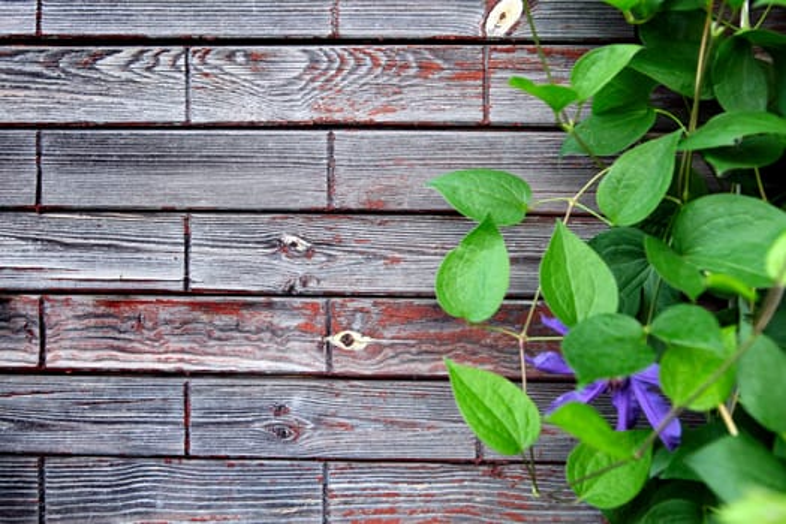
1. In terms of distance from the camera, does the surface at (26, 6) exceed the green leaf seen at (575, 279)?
Yes.
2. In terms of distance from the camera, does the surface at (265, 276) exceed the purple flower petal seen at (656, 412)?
Yes.
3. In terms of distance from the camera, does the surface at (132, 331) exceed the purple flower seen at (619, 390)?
Yes.
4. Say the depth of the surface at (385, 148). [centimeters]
101.4
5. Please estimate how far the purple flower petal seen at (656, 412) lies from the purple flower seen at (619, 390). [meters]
0.033
